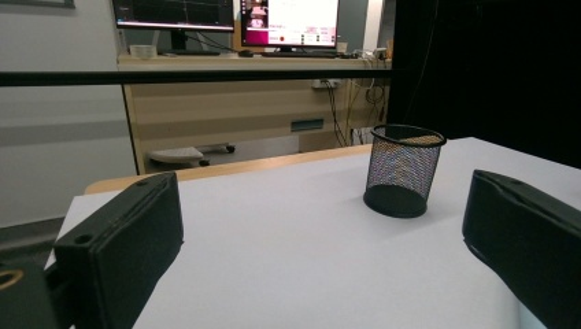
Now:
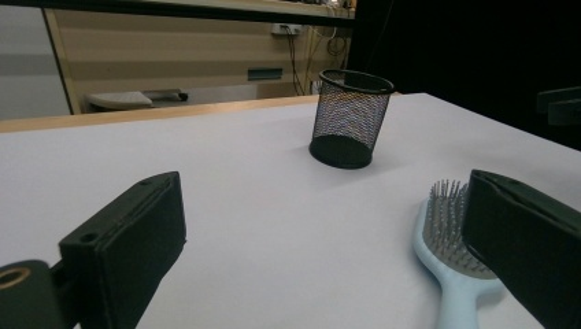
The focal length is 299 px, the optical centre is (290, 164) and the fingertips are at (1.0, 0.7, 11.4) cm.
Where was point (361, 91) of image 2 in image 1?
[412, 144]
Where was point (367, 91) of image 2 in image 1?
[419, 144]
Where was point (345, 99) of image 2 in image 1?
[398, 152]
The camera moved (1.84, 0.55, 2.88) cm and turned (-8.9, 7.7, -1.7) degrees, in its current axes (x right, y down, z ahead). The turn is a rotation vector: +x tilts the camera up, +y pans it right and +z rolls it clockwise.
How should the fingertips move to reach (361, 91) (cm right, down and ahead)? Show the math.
Match in image 1: (412, 144)
Lens distortion: small, but there's too little parallax to triangulate reliably
Depth by eye ≈ 30.6 cm
Right of the camera = (x − centre x) × depth / focal length = (361 − 290) × 30.6 / 299 = 7.3 cm
Down from the camera = (y − centre y) × depth / focal length = (91 − 164) × 30.6 / 299 = -7.5 cm
From the fingertips = (right, down, depth) − fingertips = (7.3, -7.5, 30.6) − (1.0, 0.7, 11.4) = (6.3, -8.2, 19.2) cm
Between the fingers? no
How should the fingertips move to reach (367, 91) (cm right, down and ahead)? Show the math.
Match in image 1: (419, 144)
Lens distortion: small
Corrected for the turn = (419, 144) rotated by (8.9, -7.7, 1.7) degrees = (377, 102)
Disparity in y = 102 − 91 = 11 px
Pixels from centre = 102 − 164 = -62 px
Depth = (focal length × move down − pixels from centre × move ahead) / disparity = (299 × 0.55 − (-62) × 2.88) / 11 = (164.45 − (-178.56)) / 11 = 343.01 / 11 = 31.2 cm
Right of the camera = (x − centre x) × depth / focal length = (367 − 290) × 31.2 / 299 = 8.0 cm
Down from the camera = (y − centre y) × depth / focal length = (91 − 164) × 31.2 / 299 = -7.6 cm
From the fingertips = (right, down, depth) − fingertips = (8.0, -7.6, 31.2) − (1.0, 0.7, 11.4) = (7.0, -8.3, 19.8) cm
Between the fingers? no
